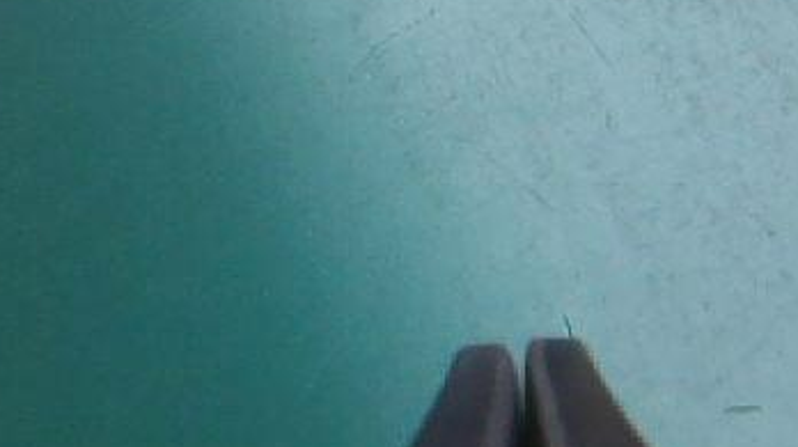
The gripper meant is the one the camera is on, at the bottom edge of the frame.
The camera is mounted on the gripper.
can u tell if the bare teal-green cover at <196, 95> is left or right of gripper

Left for the bare teal-green cover at <196, 95>.

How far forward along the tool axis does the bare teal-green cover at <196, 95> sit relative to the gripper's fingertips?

Close to 26.3 cm.

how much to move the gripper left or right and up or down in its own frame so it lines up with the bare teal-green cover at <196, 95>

You'd move 10.4 cm left and 5.3 cm down.

